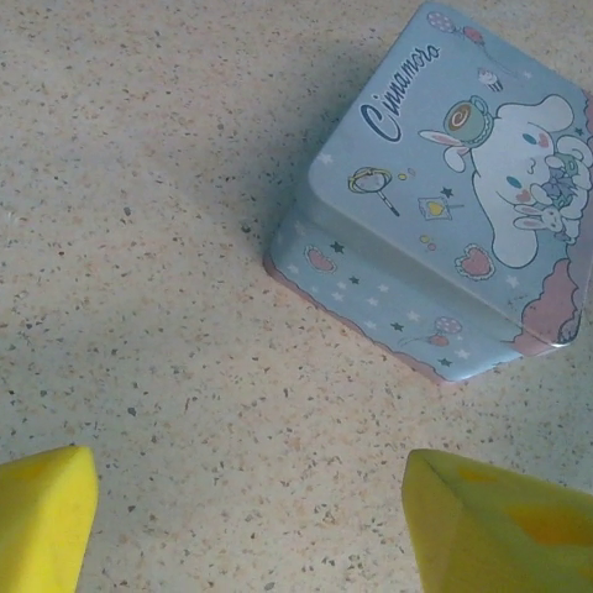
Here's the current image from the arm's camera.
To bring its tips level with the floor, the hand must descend 12.5 centimeters.
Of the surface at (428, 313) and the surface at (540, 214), the surface at (428, 313) is lower.
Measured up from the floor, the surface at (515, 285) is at 7.4 centimeters.
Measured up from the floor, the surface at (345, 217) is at 7.2 centimeters.
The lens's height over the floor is 22.2 centimeters.
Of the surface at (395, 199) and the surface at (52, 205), the surface at (52, 205) is lower.
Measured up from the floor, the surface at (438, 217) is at 7.4 centimeters.
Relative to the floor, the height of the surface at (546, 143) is 7.6 centimeters.
